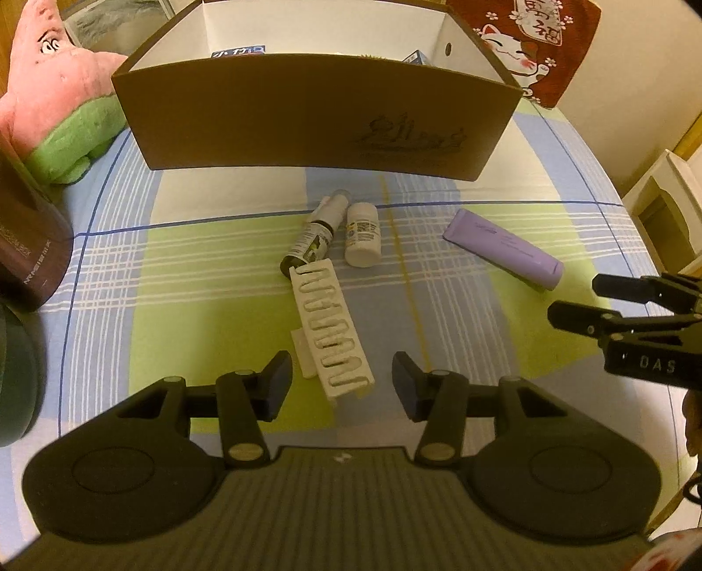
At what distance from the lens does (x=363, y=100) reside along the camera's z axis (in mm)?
225

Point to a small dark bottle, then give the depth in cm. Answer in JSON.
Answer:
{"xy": [314, 240], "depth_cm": 23.6}

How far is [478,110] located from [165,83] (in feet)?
0.827

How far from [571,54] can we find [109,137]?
2.089 ft

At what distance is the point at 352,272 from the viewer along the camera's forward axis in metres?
0.251

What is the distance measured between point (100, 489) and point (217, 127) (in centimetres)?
27.1

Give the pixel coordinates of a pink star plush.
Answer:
[57,97]

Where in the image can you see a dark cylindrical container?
(26, 246)

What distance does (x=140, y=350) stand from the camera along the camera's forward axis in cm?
20.4

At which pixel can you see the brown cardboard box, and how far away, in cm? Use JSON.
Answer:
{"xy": [316, 119], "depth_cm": 24.2}

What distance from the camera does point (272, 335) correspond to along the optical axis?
22.3cm

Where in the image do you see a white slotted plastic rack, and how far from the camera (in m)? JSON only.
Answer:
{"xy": [331, 327], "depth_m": 0.184}

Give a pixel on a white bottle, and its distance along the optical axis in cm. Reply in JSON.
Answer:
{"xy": [362, 235], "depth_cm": 23.8}

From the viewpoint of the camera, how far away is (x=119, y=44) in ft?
1.014

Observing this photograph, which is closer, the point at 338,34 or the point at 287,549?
the point at 287,549

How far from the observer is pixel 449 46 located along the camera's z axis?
33.5cm

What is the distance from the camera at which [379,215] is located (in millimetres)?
278

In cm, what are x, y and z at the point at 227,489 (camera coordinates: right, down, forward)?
(-2.1, 3.8, 4.8)

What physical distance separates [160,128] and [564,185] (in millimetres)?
450

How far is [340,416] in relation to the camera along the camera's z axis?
200 mm

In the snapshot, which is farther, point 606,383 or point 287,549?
point 606,383

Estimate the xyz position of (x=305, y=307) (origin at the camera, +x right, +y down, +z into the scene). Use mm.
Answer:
(-22, 17, 189)

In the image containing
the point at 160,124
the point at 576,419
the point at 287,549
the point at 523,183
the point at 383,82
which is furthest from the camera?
the point at 523,183
